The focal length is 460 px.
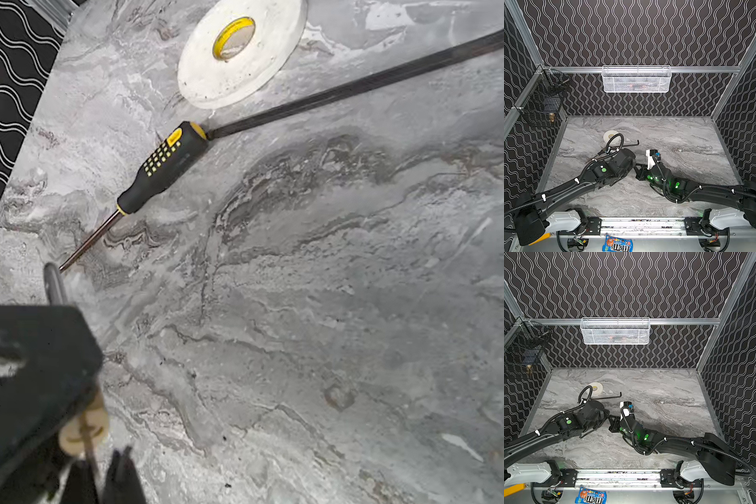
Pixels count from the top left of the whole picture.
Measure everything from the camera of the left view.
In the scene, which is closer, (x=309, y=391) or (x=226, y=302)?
(x=309, y=391)

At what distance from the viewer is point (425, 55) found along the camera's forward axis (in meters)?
0.316

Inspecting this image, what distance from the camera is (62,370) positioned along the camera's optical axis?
83 mm

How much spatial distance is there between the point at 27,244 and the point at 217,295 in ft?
0.888

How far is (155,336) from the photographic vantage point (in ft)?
1.090

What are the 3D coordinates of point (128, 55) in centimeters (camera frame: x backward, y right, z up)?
(-50.6, -14.1, 21.5)

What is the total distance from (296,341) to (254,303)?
3.6 cm

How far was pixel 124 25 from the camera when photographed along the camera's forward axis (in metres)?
0.541

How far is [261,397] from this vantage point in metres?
0.280

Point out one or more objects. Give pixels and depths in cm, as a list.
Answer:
- black-and-yellow screwdriver (160, 166): 36.4 cm
- thin key (91, 459): 8.8 cm

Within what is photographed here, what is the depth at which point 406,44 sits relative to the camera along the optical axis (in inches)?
12.80

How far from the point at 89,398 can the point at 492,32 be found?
0.299m

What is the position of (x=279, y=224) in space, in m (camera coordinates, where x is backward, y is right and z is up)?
(-0.318, 0.014, 0.017)

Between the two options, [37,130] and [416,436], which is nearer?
[416,436]

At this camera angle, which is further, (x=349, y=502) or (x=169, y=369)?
(x=169, y=369)

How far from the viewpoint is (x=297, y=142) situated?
0.337 meters

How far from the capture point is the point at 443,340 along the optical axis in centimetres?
25.2
